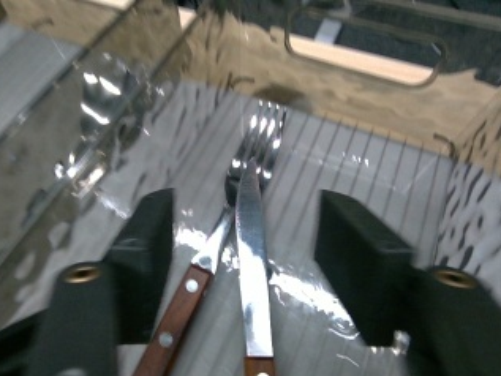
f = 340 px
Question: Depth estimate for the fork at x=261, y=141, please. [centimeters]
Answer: about 22.0 centimeters

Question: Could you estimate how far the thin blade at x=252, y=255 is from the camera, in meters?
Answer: about 0.179 meters

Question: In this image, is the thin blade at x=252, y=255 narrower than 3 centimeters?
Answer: yes

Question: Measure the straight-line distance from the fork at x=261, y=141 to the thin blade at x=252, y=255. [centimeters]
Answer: about 7.7 centimeters

